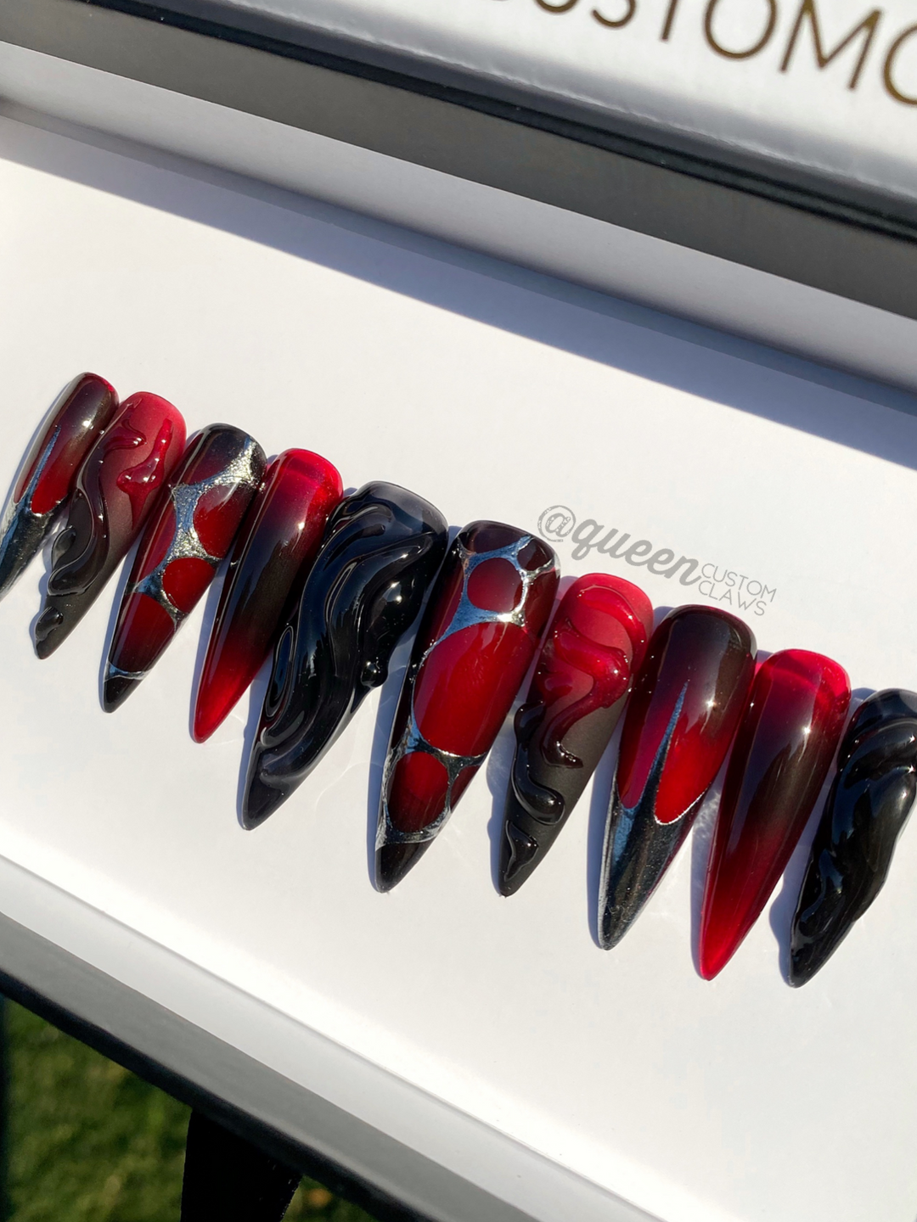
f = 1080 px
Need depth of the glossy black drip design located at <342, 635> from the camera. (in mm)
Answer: 101
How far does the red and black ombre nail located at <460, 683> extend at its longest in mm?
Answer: 35
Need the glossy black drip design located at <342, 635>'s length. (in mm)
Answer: 35
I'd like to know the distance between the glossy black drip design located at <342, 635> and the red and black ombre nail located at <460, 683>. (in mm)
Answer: 12
